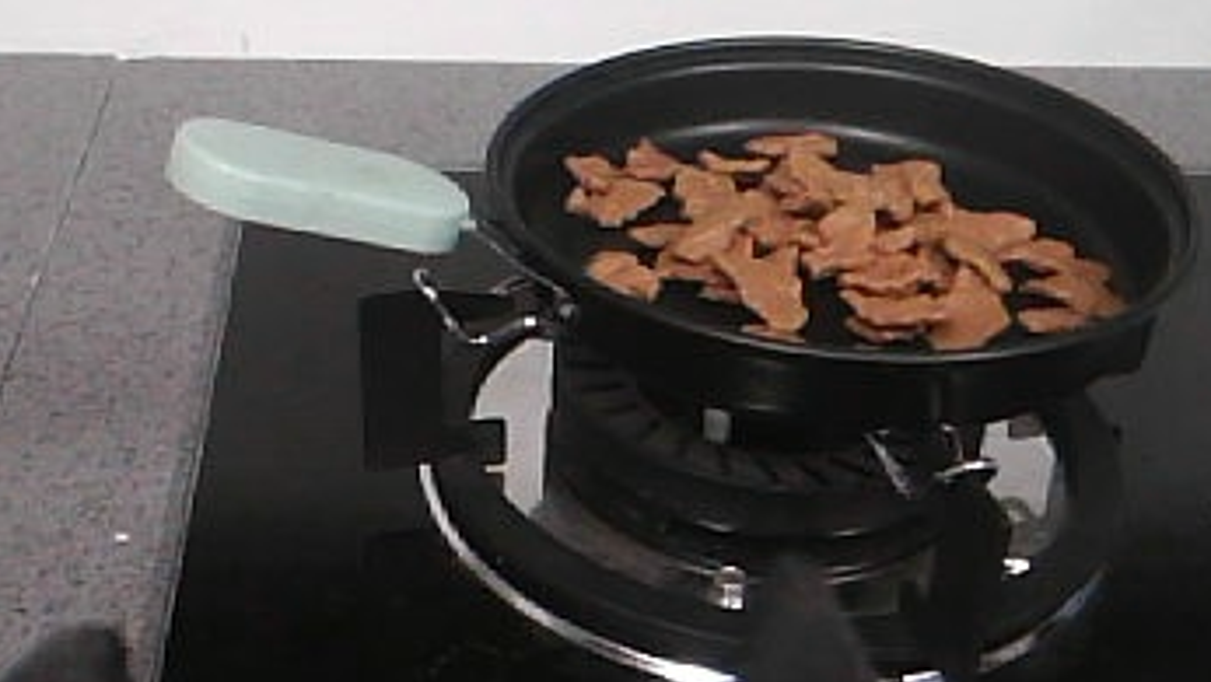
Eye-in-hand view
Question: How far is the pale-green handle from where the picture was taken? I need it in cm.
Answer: 33.6

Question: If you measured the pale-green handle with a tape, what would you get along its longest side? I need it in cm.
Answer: 6.3

